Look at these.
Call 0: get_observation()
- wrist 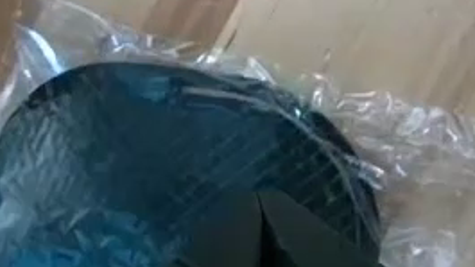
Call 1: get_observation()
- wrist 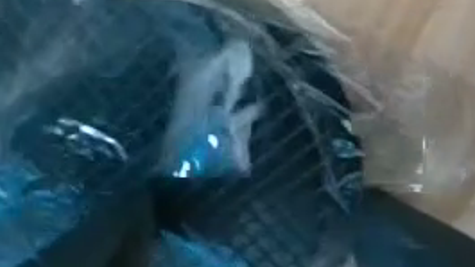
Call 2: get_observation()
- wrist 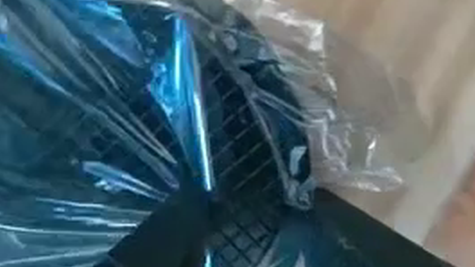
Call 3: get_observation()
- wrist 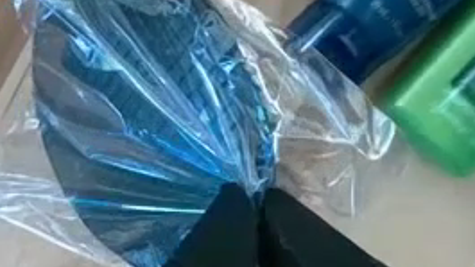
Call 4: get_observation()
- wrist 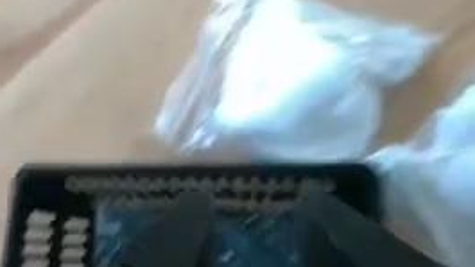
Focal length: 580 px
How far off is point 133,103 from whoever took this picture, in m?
0.302

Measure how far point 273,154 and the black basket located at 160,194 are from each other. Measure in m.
0.052

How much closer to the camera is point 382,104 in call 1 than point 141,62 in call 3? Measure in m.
0.023

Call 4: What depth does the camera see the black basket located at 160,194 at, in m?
0.243

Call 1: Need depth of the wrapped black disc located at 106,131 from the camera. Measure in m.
0.094

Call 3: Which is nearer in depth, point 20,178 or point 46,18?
point 46,18

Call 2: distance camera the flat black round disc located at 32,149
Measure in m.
0.110

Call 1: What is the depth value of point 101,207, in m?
0.098

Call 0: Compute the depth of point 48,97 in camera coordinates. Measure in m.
0.143

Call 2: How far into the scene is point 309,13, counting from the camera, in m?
0.105

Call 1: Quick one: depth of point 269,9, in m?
0.087

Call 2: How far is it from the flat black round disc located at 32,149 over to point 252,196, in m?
0.043

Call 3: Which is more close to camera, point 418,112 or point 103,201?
point 103,201

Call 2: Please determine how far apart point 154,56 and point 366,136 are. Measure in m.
0.041

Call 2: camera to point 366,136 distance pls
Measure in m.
0.109

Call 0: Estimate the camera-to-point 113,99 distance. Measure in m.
0.140

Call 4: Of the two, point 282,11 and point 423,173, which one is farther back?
point 282,11

